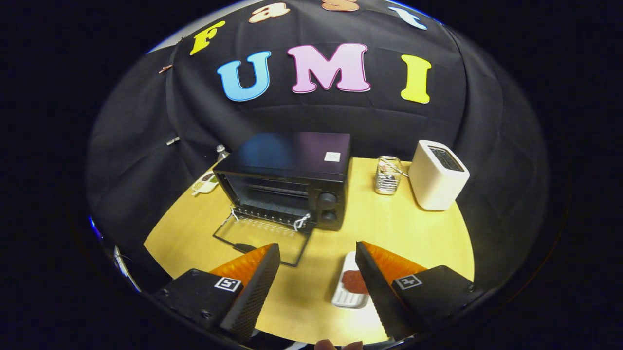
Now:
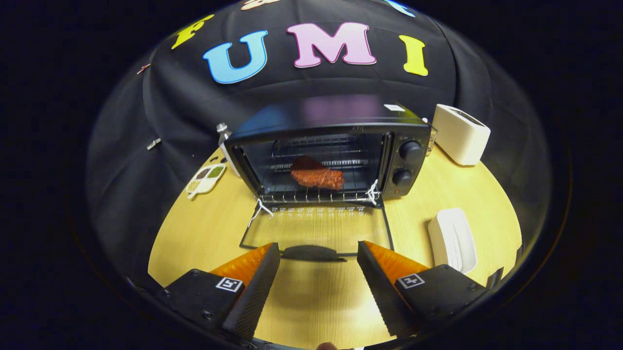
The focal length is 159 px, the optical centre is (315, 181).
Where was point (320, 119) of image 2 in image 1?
[266, 167]
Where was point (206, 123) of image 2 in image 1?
[217, 133]
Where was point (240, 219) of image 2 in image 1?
[222, 219]
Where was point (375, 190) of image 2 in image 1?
[309, 221]
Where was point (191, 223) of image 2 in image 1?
[190, 214]
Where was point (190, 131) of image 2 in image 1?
[204, 135]
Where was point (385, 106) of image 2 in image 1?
[326, 154]
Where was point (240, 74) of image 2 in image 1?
[247, 94]
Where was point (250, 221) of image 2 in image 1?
[224, 221]
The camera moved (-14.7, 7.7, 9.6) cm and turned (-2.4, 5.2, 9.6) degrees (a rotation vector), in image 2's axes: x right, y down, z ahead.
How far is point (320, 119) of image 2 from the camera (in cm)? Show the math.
Match in image 1: (266, 167)
Lens distortion: too large to triangulate
Depth ≈ 21.9 cm
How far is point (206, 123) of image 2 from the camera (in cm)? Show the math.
Match in image 1: (217, 133)
Lens distortion: too large to triangulate
Depth ≈ 61.2 cm
